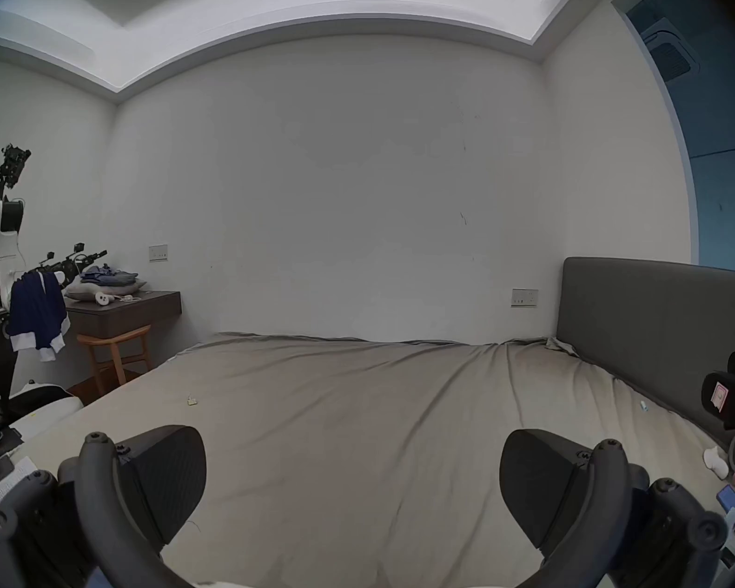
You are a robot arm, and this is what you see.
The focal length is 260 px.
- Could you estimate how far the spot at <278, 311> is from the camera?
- 53.8 inches
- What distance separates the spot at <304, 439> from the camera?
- 22.3 inches
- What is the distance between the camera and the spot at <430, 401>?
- 29.8 inches
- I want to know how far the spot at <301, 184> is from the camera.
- 49.9 inches
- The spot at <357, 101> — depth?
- 46.8 inches
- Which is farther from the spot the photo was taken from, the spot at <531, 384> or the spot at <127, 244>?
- the spot at <127, 244>
